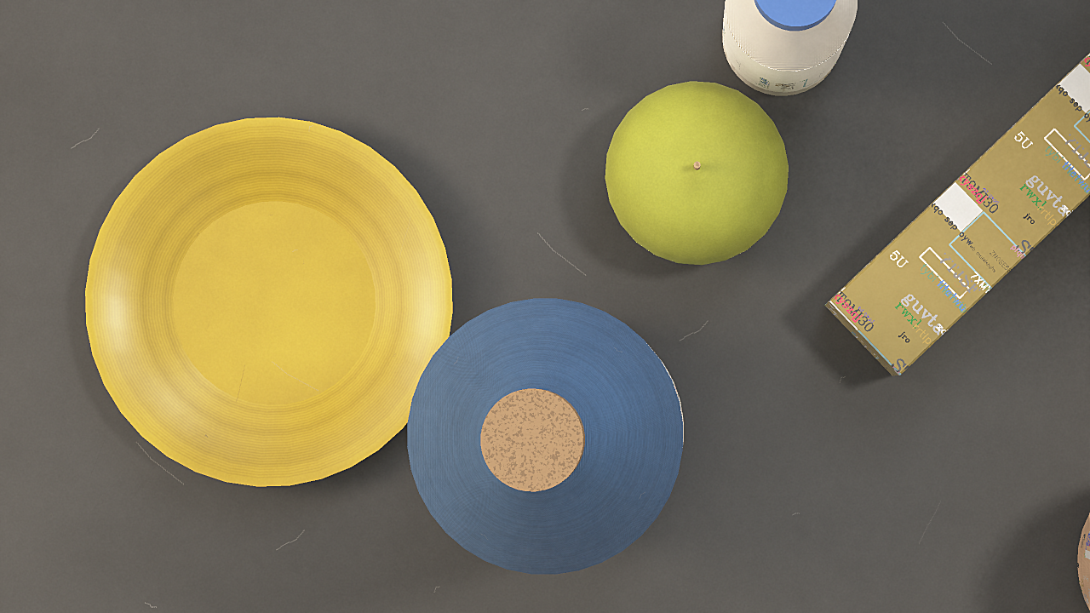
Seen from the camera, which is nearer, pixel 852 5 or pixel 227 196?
pixel 852 5

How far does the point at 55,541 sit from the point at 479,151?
23.0cm

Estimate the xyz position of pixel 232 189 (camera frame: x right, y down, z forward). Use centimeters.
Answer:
(-12.4, -4.7, 116.7)

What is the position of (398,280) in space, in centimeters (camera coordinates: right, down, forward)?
(-5.8, -1.0, 116.0)

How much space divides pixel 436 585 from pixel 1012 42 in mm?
314

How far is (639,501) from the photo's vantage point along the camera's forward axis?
91.7cm

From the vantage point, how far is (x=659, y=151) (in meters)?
1.104

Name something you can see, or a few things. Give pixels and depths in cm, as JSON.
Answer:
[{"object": "bottle", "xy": [545, 436], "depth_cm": 85.5}]

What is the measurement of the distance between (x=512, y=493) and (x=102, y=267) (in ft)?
1.072

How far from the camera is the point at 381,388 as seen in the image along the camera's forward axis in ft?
3.796

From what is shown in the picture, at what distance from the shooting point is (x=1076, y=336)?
1.157 meters

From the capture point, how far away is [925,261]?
1.117m

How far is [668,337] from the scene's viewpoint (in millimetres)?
1165

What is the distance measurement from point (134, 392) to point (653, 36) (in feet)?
0.819

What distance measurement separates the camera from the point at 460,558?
3.825ft

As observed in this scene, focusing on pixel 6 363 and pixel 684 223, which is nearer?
pixel 684 223

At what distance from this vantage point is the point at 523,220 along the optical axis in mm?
1169
